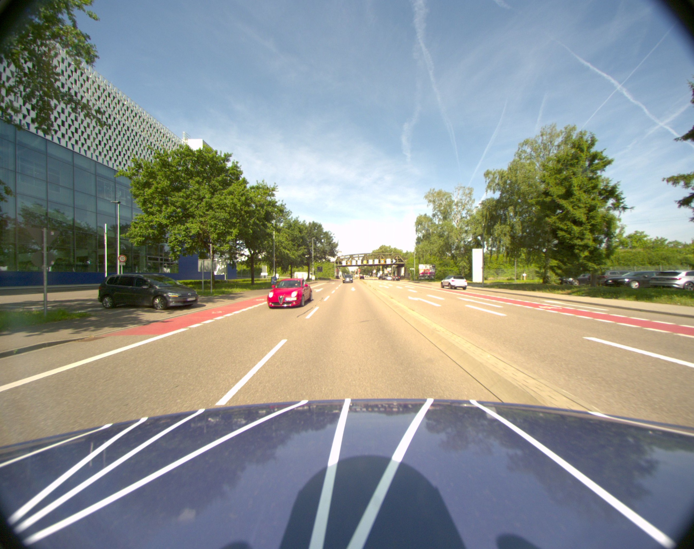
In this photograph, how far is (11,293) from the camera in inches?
815

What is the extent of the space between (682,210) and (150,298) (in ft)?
83.8

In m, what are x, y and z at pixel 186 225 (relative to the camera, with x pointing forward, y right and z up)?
(19.81, -13.13, 4.16)

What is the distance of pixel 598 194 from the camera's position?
1741 centimetres

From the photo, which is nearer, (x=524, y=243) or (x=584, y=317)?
(x=584, y=317)

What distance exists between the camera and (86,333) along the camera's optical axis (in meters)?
7.48

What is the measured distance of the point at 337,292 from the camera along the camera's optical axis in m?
22.5

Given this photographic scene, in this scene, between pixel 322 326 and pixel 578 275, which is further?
pixel 578 275

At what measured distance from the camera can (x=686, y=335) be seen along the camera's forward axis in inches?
276

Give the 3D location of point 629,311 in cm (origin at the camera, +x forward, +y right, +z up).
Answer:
(1210, 1397, -169)

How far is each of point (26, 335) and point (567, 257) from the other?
94.2ft

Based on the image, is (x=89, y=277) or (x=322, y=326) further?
(x=89, y=277)

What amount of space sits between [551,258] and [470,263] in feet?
78.2

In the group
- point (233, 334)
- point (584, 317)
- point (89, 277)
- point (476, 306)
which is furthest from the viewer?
point (89, 277)

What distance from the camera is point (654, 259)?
41.8 metres

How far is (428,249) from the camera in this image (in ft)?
144

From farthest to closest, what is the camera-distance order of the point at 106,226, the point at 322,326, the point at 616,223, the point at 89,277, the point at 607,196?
the point at 89,277 > the point at 616,223 > the point at 106,226 > the point at 607,196 > the point at 322,326

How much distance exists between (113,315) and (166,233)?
13.9 m

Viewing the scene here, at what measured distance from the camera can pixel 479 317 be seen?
30.6ft

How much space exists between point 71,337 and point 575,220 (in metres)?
28.4

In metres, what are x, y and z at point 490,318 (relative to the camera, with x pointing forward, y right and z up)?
(9.25, 5.41, -1.55)

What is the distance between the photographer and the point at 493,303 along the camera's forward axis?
47.7ft

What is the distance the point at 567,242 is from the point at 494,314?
13534 mm
